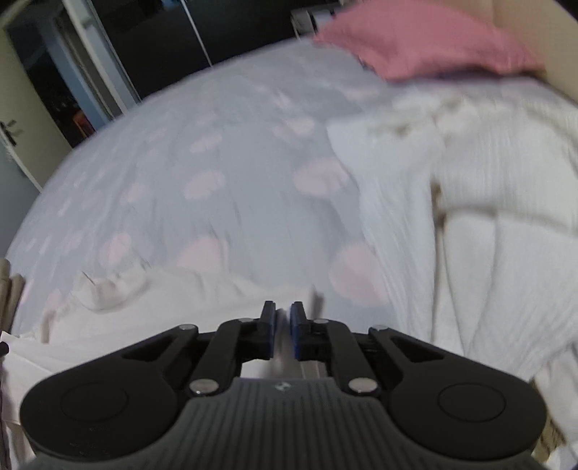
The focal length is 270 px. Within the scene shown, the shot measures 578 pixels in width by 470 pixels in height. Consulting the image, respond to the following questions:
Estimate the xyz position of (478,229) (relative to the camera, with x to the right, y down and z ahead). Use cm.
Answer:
(13.8, -0.9, 15.5)

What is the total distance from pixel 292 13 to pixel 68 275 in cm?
200.2

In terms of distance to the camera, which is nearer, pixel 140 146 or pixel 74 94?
pixel 140 146

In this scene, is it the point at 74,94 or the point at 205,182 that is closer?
the point at 205,182

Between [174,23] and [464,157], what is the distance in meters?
2.309

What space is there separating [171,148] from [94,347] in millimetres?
445

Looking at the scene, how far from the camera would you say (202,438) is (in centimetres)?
3.9

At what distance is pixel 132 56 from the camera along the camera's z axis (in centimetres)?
156.0

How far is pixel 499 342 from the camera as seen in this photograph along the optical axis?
10.8 cm

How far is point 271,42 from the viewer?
1714mm

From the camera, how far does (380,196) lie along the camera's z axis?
0.248 metres

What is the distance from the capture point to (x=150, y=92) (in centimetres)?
184.8

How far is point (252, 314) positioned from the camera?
9.13 inches

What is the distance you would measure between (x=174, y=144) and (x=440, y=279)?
1.901 feet

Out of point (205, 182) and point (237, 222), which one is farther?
point (205, 182)

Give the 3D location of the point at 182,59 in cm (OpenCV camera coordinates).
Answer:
(-81.9, -148.3, 171.0)

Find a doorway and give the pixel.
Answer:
(68,80)

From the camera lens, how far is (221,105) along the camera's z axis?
62.8 centimetres
